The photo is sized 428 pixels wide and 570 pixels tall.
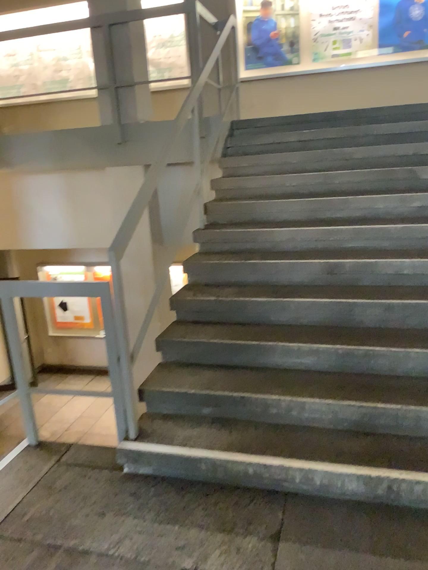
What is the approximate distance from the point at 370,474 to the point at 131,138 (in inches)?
137

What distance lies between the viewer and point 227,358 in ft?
8.65

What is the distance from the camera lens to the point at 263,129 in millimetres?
4281

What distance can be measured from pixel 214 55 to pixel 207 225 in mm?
1878

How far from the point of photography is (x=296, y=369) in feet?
8.18

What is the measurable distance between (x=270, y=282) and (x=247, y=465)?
1179mm

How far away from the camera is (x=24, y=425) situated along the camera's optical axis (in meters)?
2.56

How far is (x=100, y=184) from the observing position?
4742 millimetres

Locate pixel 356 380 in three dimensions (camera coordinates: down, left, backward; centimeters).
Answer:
(51, -72, -236)

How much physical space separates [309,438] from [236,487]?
41 cm

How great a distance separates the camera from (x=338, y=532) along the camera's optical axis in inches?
73.6

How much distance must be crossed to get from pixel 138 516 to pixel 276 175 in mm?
2663

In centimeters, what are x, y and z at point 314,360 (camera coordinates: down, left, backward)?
(43, -54, -251)

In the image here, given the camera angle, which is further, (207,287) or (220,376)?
(207,287)

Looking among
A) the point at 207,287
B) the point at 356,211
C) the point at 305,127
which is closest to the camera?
the point at 207,287

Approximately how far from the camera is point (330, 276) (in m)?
2.90

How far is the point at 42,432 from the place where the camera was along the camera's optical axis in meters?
2.61

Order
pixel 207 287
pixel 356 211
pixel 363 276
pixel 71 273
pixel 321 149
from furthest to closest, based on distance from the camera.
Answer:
pixel 321 149 → pixel 356 211 → pixel 207 287 → pixel 363 276 → pixel 71 273

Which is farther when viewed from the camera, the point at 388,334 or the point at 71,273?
the point at 388,334

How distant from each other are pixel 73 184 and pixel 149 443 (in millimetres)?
3334

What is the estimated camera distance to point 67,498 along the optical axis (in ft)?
7.06

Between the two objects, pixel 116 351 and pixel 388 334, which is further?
pixel 388 334

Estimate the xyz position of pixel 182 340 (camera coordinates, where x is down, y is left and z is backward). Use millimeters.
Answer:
(361, 176, -2754)
